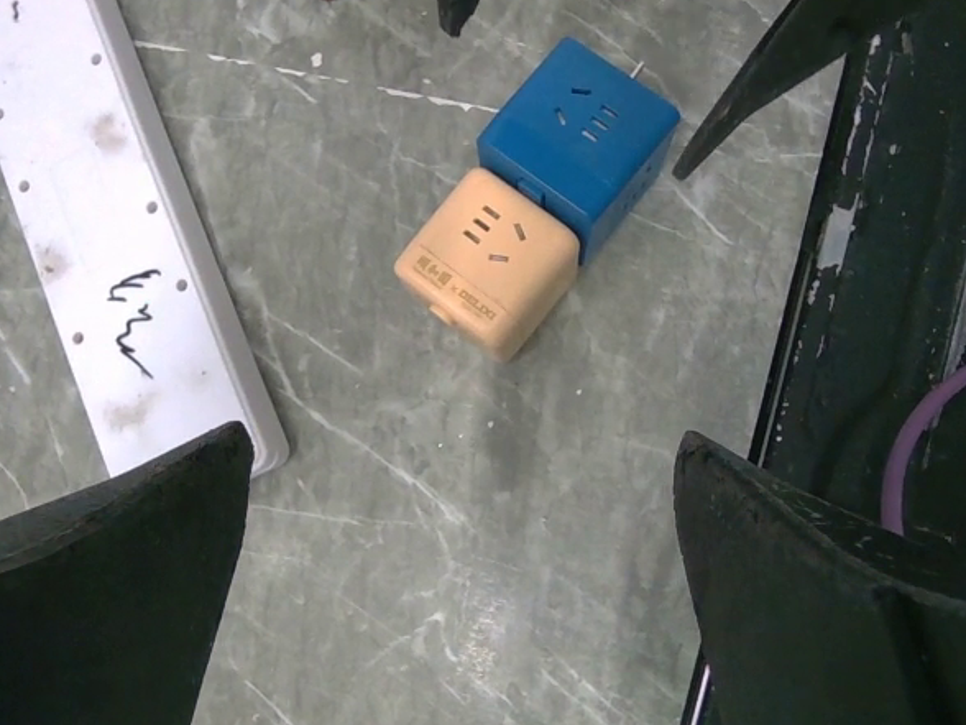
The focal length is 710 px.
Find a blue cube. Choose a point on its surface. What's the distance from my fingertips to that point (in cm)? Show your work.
Where the fingertips would meet: at (461, 444), depth ≈ 14.9 cm
Blue cube: at (577, 135), depth ≈ 27.9 cm
Forward = object depth - fingertip depth = 27.9 - 14.9 = 13.0 cm
Right of the fingertips ≈ 4.0 cm
Down from the fingertips ≈ -10.6 cm
Distance = √(forward² + right² + down²) = √(13.0² + 4.0² + (-10.6)²) = 17.2 cm
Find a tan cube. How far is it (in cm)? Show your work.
Location: (485, 265)
Opposite edges: (444, 322), (536, 206)
Apparent size = √((536 - 444)² + (322 - 206)²) = 148 px
Actual size ≈ 6.0 cm
Distance from the camera = focal length × actual size / apparent size = 710 × 6.0 / 148 = 28.8 cm
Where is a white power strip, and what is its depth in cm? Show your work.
Location: (161, 357)
Opposite edges: (29, 248), (186, 189)
Apparent size = √((186 - 29)² + (248 - 189)²) = 168 px
Actual size ≈ 8.1 cm
Distance from the camera = focal length × actual size / apparent size = 710 × 8.1 / 168 = 34.2 cm
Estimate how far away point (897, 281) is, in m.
0.314
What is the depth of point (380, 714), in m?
0.335
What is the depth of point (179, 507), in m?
0.113
